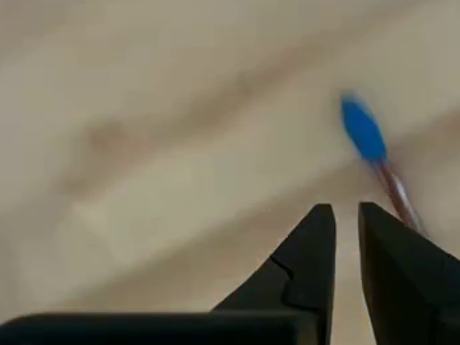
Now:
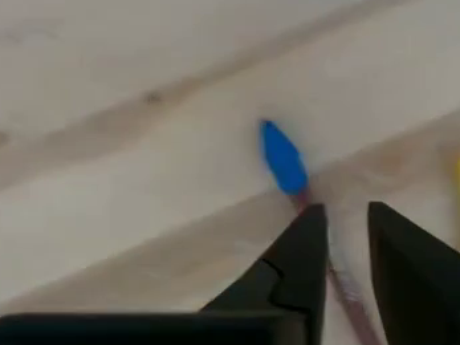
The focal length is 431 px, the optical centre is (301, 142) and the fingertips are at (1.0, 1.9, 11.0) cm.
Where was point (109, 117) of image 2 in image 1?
[208, 102]
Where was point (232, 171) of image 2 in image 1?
[317, 144]
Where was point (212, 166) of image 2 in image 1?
[299, 140]
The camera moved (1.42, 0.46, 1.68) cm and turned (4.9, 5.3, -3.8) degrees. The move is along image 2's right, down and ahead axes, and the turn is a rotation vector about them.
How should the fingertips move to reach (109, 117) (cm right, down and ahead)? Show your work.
In image 1: (208, 102)
Lens distortion: small
Without the rotation = (208, 102) rotated by (-4.9, -5.3, 3.8) degrees = (168, 131)
Disparity in x = 168 − 109 = 59 px
Pixels from centre = 168 − 301 = -133 px
Depth = (focal length × move right − pixels from centre × move ahead) ÷ disparity = (431 × 1.42 − (-133) × 1.68) ÷ 59 = (612.02 − (-223.44)) ÷ 59 = 835.46 ÷ 59 = 14.2 cm
Right of the camera = (x − centre x) × depth ÷ focal length = (109 − 301) × 14.2 ÷ 431 = -6.3 cm
Down from the camera = (y − centre y) × depth ÷ focal length = (117 − 142) × 14.2 ÷ 431 = -0.8 cm
From the fingertips = (right, down, depth) − fingertips = (-6.3, -0.8, 14.2) − (1.0, 1.9, 11.0) = (-7.3, -2.7, 3.2) cm
Is that point where the fingertips would close? no
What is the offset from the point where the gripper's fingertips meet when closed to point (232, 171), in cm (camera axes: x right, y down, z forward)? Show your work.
In image 1: (317, 144)
Lens distortion: small
Without the rotation = (317, 144) rotated by (-4.9, -5.3, 3.8) degrees = (276, 181)
Disparity in x = 276 − 232 = 44 px
Pixels from centre = 276 − 301 = -25 px
Depth = (focal length × move right − pixels from centre × move ahead) ÷ disparity = (431 × 1.42 − (-25) × 1.68) ÷ 44 = (612.02 − (-42)) ÷ 44 = 654.02 ÷ 44 = 14.9 cm
Right of the camera = (x − centre x) × depth ÷ focal length = (232 − 301) × 14.9 ÷ 431 = -2.4 cm
Down from the camera = (y − centre y) × depth ÷ focal length = (171 − 142) × 14.9 ÷ 431 = 1.0 cm
From the fingertips = (right, down, depth) − fingertips = (-2.4, 1.0, 14.9) − (1.0, 1.9, 11.0) = (-3.4, -0.9, 3.9) cm
Is that point where the fingertips would close? no
